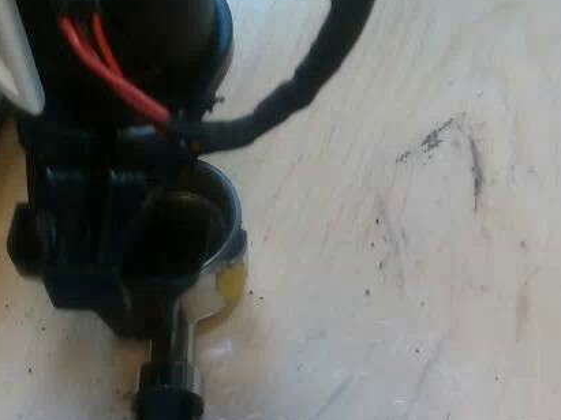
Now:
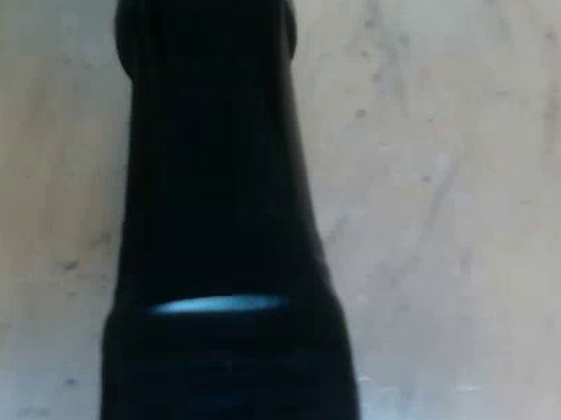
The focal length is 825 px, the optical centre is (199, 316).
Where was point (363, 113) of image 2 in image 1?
[370, 293]
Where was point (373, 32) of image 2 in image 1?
[382, 228]
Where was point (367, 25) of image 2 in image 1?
[378, 222]
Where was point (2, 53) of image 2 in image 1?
hidden
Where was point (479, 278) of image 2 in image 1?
out of view
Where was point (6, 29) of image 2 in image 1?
hidden
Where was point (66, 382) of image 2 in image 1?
out of view
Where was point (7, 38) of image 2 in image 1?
hidden
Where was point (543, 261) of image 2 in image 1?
out of view
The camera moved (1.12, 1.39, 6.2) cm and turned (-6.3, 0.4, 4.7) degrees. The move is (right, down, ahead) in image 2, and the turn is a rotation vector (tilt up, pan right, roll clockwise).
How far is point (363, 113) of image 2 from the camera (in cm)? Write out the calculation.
Match in image 1: (370, 293)
Lens distortion: small
Corrected for the turn = (370, 293) rotated by (6.3, -0.4, -4.7) degrees = (359, 188)
Shift in y = 188 - 113 = 75 px
Pixels from centre = 188 - 316 = -128 px
Depth = (focal length * move down - pixels from centre * move ahead) / shift = (825 * 1.39 - (-128) * 6.2) / 75 = (1146.75 - (-793.6)) / 75 = 1940.35 / 75 = 25.9 cm
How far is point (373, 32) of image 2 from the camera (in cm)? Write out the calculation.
Match in image 1: (382, 228)
Lens distortion: small
Corrected for the turn = (382, 228) rotated by (6.3, -0.4, -4.7) degrees = (368, 120)
Shift in y = 120 - 32 = 88 px
Pixels from centre = 120 - 316 = -196 px
Depth = (focal length * move down - pixels from centre * move ahead) / shift = (825 * 1.39 - (-196) * 6.2) / 88 = (1146.75 - (-1215.2)) / 88 = 2361.95 / 88 = 26.8 cm
